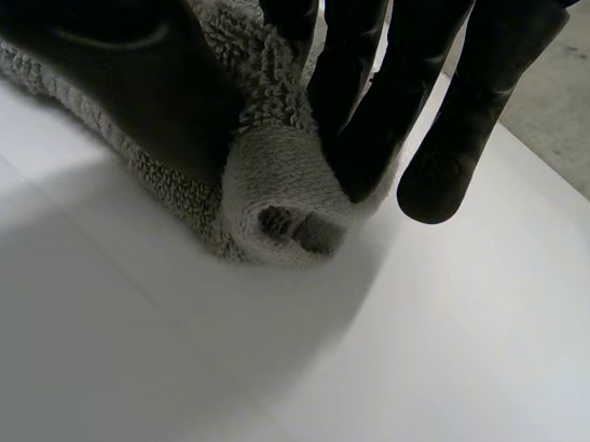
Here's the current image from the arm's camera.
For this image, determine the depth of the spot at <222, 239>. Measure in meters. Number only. 0.127
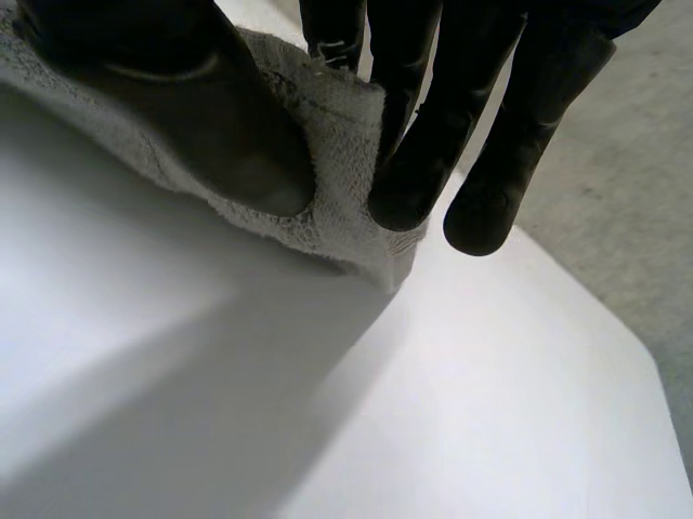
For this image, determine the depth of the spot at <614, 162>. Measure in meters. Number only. 0.600
